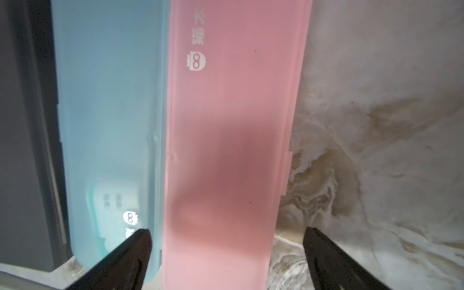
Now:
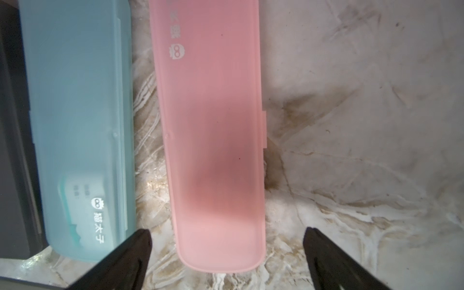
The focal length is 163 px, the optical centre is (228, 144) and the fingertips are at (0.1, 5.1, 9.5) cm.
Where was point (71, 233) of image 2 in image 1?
[99, 247]
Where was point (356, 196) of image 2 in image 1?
[457, 234]
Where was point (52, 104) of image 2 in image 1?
[83, 98]
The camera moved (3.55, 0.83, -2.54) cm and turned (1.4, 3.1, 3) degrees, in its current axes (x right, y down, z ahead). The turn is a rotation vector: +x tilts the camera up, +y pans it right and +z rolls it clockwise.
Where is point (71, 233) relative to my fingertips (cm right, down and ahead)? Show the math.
Match in image 1: (99, 247)
Lens distortion: small
Without the rotation = (99, 247) rotated by (-1.4, -3.1, -3) degrees = (88, 265)
Disparity in y = 265 - 233 = 32 px
Pixels from centre = 265 - 144 = 121 px
Depth = (focal length × move down - pixels from centre × move ahead) / disparity = (163 × 0.83 - 121 × (-2.54)) / 32 = (135.29 - (-307.34)) / 32 = 442.63 / 32 = 13.8 cm
Right of the camera ≈ -13.4 cm
Down from the camera ≈ 7.0 cm
Offset = (right, down, depth) - fingertips = (-13.4, 7.0, 13.8) - (0.1, 5.1, 9.5) = (-13.5, 1.9, 4.3) cm
Between the fingers? no
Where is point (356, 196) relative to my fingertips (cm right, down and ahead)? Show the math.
Match in image 1: (457, 234)
Lens distortion: small
Without the rotation = (457, 234) rotated by (-1.4, -3.1, -3) degrees = (439, 221)
Disparity in x = 439 - 356 = 83 px
Pixels from centre = 439 - 228 = 211 px
Depth = (focal length × move right - pixels from centre × move ahead) / disparity = (163 × 3.55 - 211 × (-2.54)) / 83 = (578.65 - (-535.94)) / 83 = 1114.59 / 83 = 13.4 cm
Right of the camera ≈ 10.5 cm
Down from the camera ≈ 4.0 cm
Offset = (right, down, depth) - fingertips = (10.5, 4.0, 13.4) - (0.1, 5.1, 9.5) = (10.4, -1.1, 3.9) cm
Between the fingers? no
